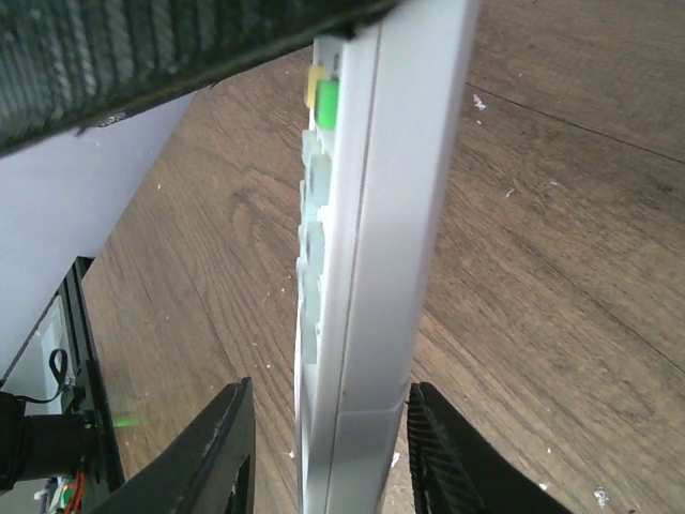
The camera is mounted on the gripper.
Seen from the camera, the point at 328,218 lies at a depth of 53mm.
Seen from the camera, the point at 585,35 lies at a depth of 245mm.
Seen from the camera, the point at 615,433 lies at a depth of 186mm.
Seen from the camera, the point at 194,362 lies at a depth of 393mm.
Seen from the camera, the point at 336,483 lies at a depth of 69mm.
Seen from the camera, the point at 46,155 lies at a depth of 557mm.
